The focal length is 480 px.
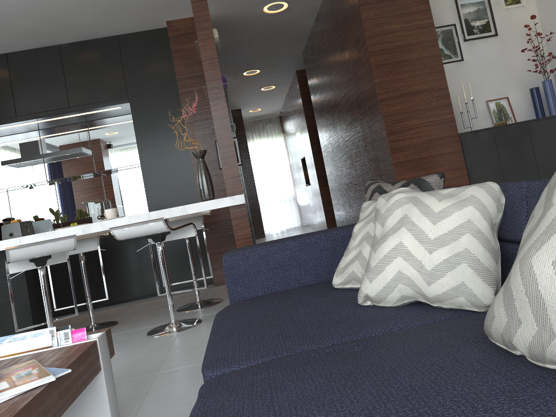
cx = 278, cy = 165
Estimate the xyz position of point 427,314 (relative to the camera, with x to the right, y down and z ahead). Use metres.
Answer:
(0.41, 0.40, 1.30)

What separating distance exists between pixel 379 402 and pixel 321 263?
128 cm

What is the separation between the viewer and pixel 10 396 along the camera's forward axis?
115 centimetres

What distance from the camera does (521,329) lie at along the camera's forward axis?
2.67 feet

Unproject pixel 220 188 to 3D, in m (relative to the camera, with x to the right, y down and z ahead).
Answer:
(-0.54, 0.21, 4.49)

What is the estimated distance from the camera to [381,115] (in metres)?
3.64

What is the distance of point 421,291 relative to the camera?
4.33 ft

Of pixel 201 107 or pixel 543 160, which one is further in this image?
pixel 201 107

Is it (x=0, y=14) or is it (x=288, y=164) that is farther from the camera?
(x=288, y=164)

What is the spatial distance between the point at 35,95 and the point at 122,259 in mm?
1771

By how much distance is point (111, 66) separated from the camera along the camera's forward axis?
4649 millimetres

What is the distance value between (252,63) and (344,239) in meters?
4.78

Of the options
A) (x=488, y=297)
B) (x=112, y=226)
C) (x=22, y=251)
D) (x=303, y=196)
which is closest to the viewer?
(x=488, y=297)

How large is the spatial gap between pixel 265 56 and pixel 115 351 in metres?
4.39

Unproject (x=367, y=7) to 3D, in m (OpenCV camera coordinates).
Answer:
(0.69, -1.22, 3.69)

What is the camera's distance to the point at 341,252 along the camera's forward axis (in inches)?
82.3

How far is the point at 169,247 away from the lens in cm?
455

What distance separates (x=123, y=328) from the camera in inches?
133

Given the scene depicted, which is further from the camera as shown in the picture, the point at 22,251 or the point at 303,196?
the point at 303,196

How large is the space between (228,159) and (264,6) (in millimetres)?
2187

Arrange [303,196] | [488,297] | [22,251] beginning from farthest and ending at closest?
[303,196]
[22,251]
[488,297]

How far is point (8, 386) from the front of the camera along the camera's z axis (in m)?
1.21

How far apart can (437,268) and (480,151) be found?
2.68m
